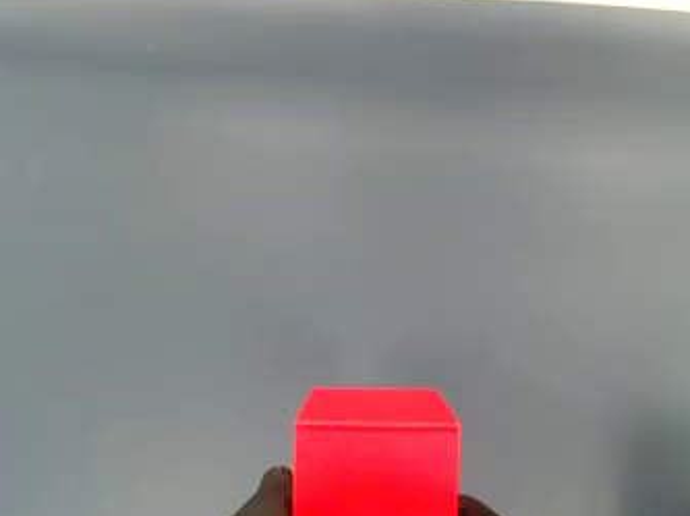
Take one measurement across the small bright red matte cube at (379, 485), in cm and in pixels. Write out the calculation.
Actual size ~ 4.1 cm
Edge pixels: (293, 485), (456, 485)
Apparent size = 456 - 293 = 163 px
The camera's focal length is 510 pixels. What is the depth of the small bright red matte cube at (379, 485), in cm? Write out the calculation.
Depth = focal length * actual size / apparent size = 510 * 4.1 / 163 = 12.8 cm
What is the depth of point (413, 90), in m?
0.240
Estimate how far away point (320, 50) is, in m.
0.241
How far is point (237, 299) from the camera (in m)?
0.237
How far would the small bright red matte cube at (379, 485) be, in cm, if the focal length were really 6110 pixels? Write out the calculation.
Depth = focal length * actual size / apparent size = 6110 * 4.1 / 163 = 153.7 cm
